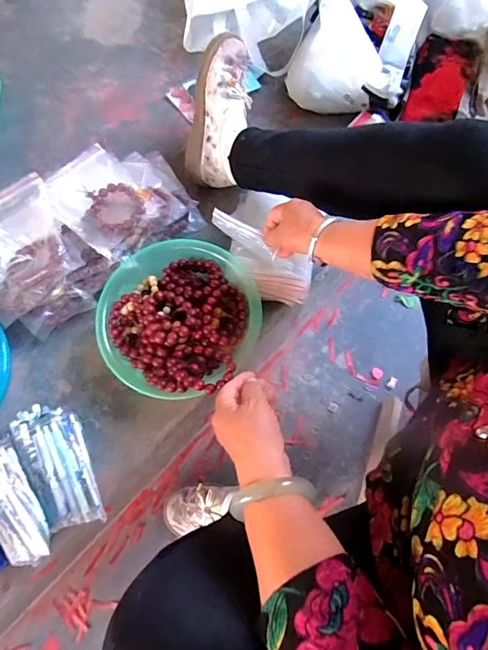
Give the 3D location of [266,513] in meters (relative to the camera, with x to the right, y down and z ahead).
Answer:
(0.019, 0.152, 0.345)

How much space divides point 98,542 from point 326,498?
1.367 ft

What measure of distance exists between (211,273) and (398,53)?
505 mm

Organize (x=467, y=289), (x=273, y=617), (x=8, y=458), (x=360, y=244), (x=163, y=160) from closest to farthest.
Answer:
(x=273, y=617)
(x=467, y=289)
(x=360, y=244)
(x=8, y=458)
(x=163, y=160)

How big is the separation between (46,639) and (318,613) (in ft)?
2.226

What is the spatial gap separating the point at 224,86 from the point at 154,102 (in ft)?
0.765

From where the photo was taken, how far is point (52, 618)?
753 mm

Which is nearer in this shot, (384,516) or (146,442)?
(384,516)

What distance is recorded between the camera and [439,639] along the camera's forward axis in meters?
0.239

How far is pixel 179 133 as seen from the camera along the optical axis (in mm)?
787

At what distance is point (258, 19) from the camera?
2.593 ft

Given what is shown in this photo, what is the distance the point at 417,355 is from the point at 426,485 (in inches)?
21.32

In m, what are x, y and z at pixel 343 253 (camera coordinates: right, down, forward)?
(0.112, -0.081, 0.461)

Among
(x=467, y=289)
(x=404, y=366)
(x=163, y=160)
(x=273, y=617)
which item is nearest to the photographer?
(x=273, y=617)

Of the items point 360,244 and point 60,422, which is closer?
point 360,244

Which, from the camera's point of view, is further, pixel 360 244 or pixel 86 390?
pixel 86 390

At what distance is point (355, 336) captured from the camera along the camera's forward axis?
2.794ft

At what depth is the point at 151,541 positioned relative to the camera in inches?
30.32

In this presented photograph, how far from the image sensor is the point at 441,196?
1.477 ft

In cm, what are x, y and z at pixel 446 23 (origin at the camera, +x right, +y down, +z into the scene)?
(38.2, -56.9, 74.6)

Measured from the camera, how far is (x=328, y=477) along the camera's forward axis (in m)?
0.782

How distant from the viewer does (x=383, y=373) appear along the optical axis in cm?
82.3

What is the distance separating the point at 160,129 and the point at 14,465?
0.627m
